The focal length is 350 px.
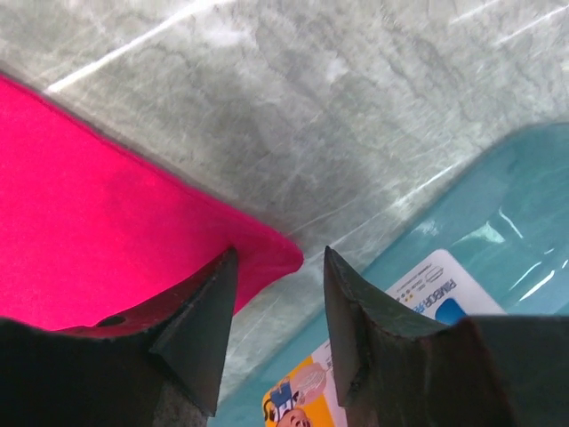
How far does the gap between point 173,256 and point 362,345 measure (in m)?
0.092

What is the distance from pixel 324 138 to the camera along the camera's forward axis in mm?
134

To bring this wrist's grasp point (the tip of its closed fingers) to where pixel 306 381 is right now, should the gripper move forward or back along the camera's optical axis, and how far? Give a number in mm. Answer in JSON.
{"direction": "forward", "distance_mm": 22}

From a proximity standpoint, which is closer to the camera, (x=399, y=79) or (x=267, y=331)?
(x=399, y=79)

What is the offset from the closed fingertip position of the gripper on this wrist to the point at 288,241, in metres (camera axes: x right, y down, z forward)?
(0.004, -0.005, 0.008)

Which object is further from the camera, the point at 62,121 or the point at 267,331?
the point at 267,331

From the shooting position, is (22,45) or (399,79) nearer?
(22,45)

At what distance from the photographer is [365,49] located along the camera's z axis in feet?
0.389

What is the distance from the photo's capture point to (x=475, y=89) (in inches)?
5.80

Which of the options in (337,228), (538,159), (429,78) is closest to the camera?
(429,78)

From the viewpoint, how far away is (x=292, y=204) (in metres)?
0.147

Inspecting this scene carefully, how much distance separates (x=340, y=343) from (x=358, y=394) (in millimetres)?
26

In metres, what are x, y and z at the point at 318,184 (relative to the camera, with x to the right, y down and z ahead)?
(0.011, -0.011, 0.146)

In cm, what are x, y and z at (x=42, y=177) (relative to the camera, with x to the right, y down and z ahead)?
(-7.3, -1.0, 10.1)

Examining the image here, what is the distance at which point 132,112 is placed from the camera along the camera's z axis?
0.103 m

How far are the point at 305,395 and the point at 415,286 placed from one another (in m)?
0.074

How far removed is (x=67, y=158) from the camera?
3.99 inches

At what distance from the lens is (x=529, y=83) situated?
157 millimetres

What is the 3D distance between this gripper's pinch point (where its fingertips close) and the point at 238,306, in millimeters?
40

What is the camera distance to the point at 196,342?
8.6 cm

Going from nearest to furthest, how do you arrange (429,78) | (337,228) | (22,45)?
(22,45) < (429,78) < (337,228)

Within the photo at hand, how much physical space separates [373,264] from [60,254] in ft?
0.471

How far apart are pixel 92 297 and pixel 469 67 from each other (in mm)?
174

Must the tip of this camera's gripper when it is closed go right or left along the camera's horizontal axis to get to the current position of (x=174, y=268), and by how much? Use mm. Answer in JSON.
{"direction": "left", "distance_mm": 42}

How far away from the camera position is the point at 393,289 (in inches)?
6.38

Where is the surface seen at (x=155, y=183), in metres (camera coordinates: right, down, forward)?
(-0.046, -0.009, 0.116)

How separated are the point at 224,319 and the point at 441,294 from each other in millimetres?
89
